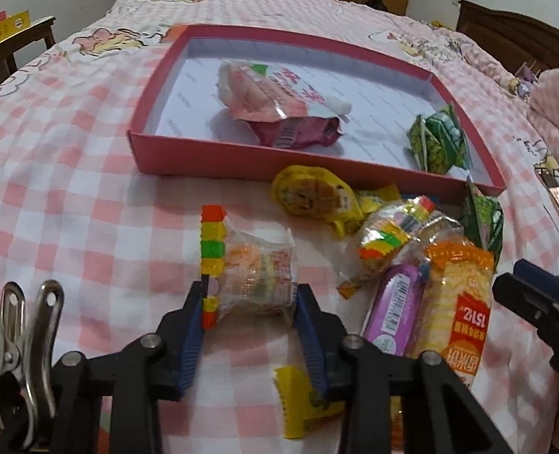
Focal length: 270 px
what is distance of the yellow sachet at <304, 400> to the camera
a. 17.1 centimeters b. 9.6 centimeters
b
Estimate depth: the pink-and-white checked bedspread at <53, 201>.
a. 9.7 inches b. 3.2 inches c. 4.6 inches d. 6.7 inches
c
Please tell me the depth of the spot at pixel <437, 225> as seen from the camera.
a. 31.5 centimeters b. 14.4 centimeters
b
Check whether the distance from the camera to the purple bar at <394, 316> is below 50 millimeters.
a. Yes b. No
b
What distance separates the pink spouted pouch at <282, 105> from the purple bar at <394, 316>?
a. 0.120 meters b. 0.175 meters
a
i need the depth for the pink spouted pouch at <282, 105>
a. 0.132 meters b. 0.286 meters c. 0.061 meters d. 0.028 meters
a
